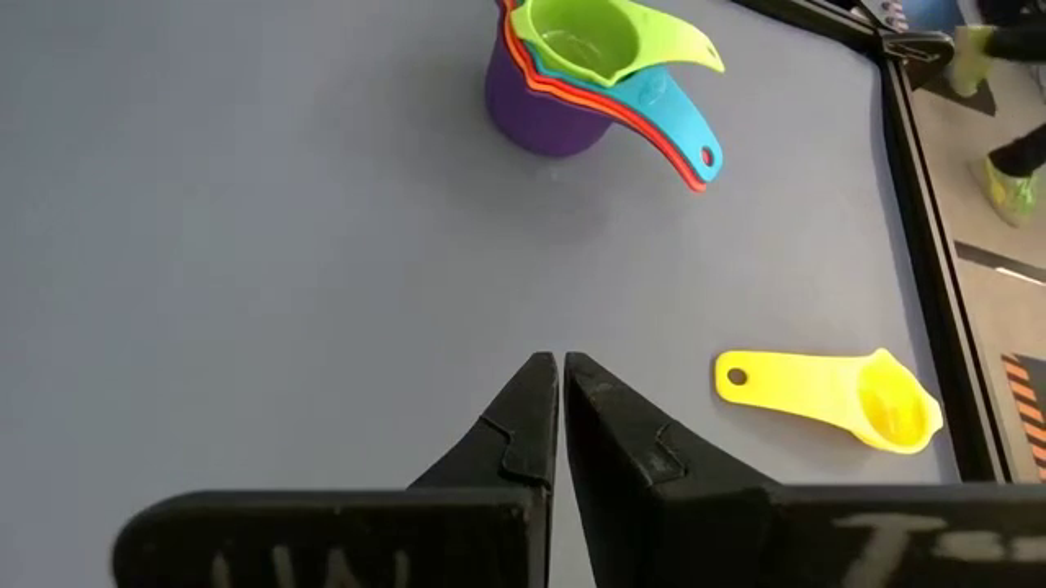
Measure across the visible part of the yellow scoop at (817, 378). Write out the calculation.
Physical span ≈ 12.8 cm
Edges: (731, 351), (941, 418)
Span in the image = sqrt((941 - 731)^2 + (418 - 351)^2) = 220 px
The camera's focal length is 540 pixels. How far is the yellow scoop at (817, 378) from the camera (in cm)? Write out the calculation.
Distance = focal length * physical span / span in the image = 540 * 12.8 / 220 = 31.4 cm
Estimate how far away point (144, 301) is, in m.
0.22
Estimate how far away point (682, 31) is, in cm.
29.0
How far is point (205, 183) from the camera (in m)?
0.25
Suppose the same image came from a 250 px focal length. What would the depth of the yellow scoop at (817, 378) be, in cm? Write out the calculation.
Distance = focal length * physical span / span in the image = 250 * 12.8 / 220 = 14.5 cm
